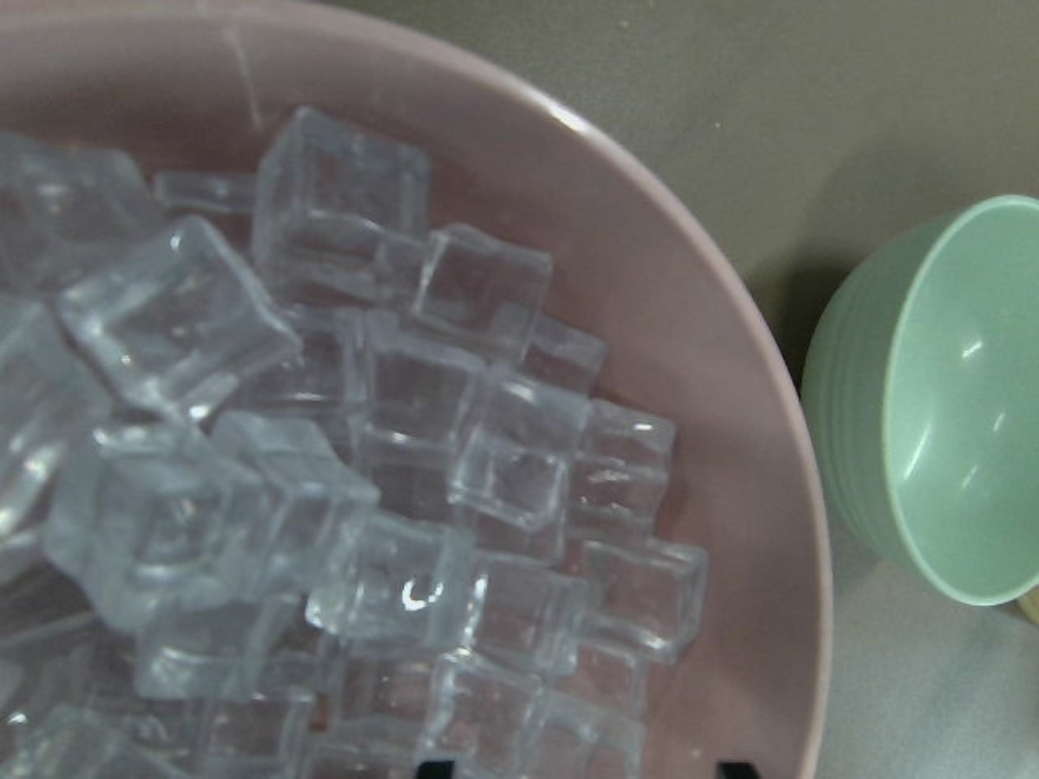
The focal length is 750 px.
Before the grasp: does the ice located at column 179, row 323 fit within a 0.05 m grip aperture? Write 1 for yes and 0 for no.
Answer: 1
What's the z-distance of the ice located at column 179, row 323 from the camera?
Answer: Along the camera's viewing axis, the ice located at column 179, row 323 is 113 mm out.
